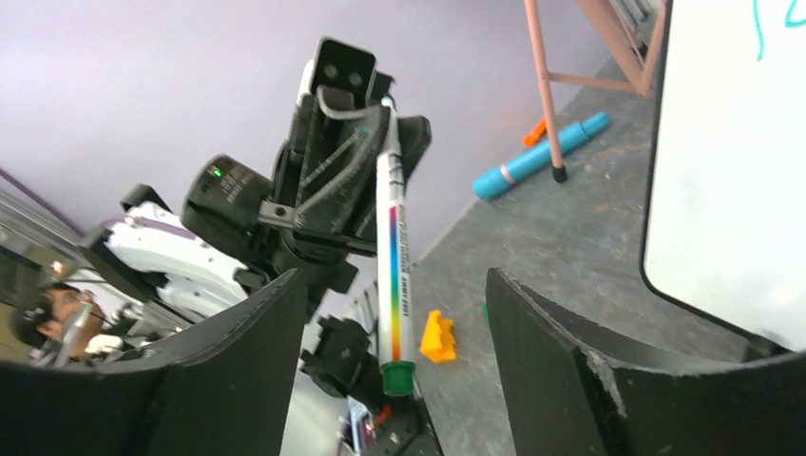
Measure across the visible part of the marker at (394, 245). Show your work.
True span ≈ 1.0 cm
Edges: (377, 247), (407, 245)
Apparent span = sqrt((407 - 377)^2 + (247 - 245)^2) = 30 px
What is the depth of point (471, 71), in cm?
75.3
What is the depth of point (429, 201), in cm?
82.5
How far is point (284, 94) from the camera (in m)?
0.714
